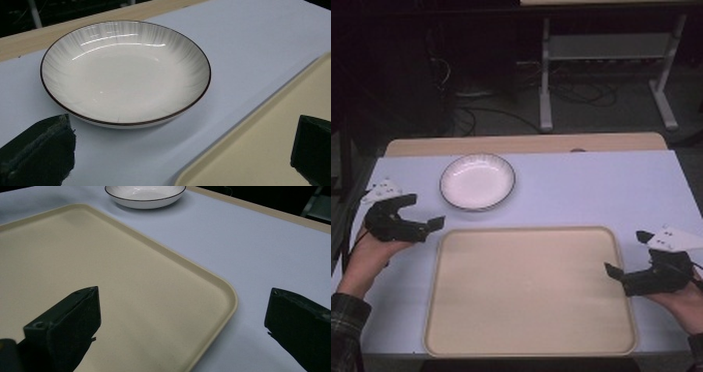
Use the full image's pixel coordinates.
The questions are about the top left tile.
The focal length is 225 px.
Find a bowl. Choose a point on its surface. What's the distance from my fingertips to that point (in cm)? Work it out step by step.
Where the fingertips would meet: pixel (181, 122), depth ≈ 11.4 cm
Bowl: pixel (125, 71), depth ≈ 28.4 cm
Ahead = object depth - fingertip depth = 28.4 - 11.4 = 17.0 cm
Right of the fingertips ≈ -5.6 cm
Down from the fingertips ≈ -5.3 cm
Straight-line distance = √(ahead² + right² + down²) = √(17.0² + (-5.6)² + (-5.3)²) = 18.7 cm
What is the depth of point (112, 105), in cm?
24.6
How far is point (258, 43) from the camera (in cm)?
37.7
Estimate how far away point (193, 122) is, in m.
0.244
